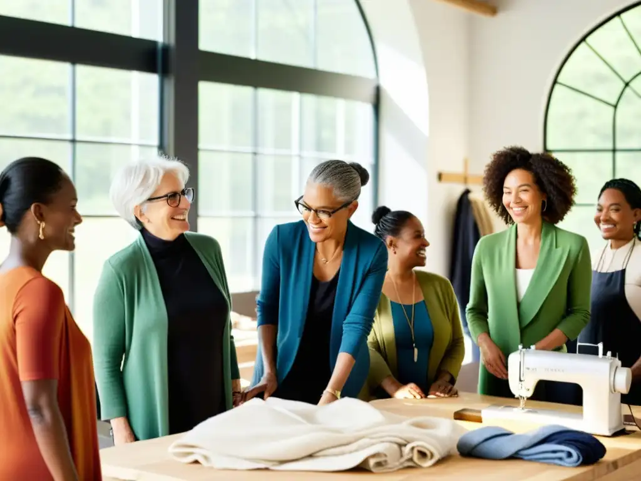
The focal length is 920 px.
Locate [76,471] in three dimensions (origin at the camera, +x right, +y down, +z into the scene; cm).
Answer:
(-46, 44, 174)

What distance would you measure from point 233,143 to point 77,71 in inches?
47.0

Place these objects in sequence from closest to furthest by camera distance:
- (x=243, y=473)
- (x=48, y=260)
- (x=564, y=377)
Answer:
(x=243, y=473) → (x=564, y=377) → (x=48, y=260)

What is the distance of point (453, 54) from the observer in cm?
674

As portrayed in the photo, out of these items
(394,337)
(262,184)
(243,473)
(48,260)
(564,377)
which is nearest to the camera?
(243,473)

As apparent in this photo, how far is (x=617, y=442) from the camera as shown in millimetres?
2631

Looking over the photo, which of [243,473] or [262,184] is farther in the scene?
[262,184]

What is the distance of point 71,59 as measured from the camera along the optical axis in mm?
4461

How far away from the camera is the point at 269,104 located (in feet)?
18.9

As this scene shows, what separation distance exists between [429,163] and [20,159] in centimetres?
491

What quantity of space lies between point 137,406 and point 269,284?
24.5 inches

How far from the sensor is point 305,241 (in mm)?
3053

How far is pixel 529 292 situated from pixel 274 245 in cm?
97

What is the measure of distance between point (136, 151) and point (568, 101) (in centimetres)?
326

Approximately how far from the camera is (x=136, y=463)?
90.0 inches

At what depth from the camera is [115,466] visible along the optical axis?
7.41 ft

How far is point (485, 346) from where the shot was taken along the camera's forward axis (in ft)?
11.0

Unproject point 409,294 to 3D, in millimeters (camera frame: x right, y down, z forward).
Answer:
(334, 204, 3479)

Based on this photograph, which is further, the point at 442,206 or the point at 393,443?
the point at 442,206

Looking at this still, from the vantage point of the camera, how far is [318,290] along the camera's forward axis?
3.01 m

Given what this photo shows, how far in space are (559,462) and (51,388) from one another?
1.31 metres

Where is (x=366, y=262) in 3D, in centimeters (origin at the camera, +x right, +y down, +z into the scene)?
(15, 7, 298)

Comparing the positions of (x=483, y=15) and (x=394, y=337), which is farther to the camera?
(x=483, y=15)
